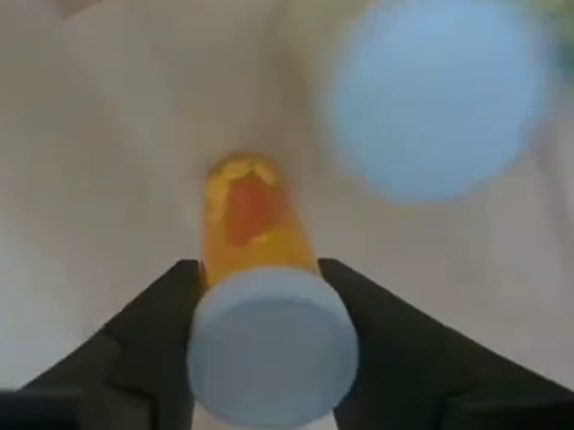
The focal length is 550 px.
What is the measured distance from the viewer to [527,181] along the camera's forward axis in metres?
0.149

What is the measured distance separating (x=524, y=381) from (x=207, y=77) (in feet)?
0.287

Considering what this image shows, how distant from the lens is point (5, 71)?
0.114 metres

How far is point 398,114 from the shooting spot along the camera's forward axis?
6.7 centimetres

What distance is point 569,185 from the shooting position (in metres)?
0.151

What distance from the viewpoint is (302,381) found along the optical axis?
0.263 ft

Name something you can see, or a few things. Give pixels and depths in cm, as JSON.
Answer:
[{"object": "orange pill bottle", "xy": [258, 242], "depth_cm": 9.2}]

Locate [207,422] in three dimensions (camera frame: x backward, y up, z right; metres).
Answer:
(-0.170, -0.063, -0.025)

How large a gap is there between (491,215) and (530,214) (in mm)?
10

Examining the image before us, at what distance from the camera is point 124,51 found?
0.117 meters

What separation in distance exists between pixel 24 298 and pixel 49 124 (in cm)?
5.1

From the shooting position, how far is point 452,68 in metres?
0.066

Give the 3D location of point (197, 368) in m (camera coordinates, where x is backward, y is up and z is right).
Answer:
(-0.077, -0.021, -0.013)

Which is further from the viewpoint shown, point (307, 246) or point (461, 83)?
point (307, 246)

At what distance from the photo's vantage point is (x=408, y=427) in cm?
7.0

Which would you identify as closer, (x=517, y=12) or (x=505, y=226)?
(x=517, y=12)

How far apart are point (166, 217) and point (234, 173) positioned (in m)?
0.023
